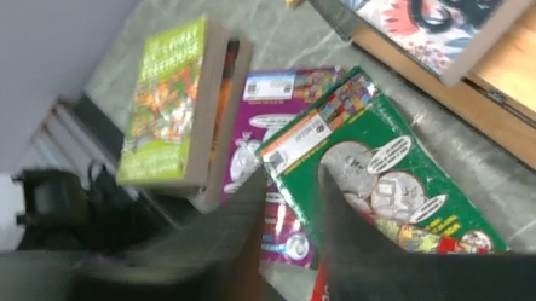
1. I'd like the real length of the green book at (x=169, y=133), please.
1. 0.352 m
2. 0.610 m
3. 0.118 m
4. 0.204 m
4
2. What's the camera's distance to the green book at (x=169, y=133)?
1. 1.131 m
2. 4.776 m
3. 2.324 m
4. 0.551 m
4
3. Tell me the distance from the viewpoint to the purple book at (x=277, y=94).
1. 0.234 m
2. 0.107 m
3. 1.119 m
4. 0.512 m
4
